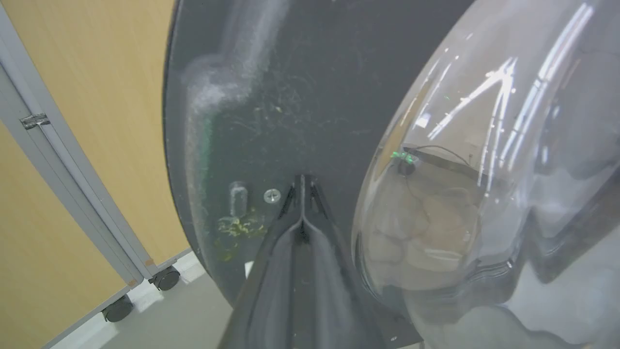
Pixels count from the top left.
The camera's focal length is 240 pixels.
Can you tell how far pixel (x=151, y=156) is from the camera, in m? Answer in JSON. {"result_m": 0.528}
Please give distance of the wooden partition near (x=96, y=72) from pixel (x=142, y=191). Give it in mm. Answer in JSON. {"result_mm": 263}
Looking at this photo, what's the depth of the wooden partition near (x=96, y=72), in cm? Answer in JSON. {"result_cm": 41.3}
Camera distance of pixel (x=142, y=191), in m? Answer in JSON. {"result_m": 0.545}
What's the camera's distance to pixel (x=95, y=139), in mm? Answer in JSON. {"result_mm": 452}
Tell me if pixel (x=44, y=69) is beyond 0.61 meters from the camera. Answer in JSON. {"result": false}
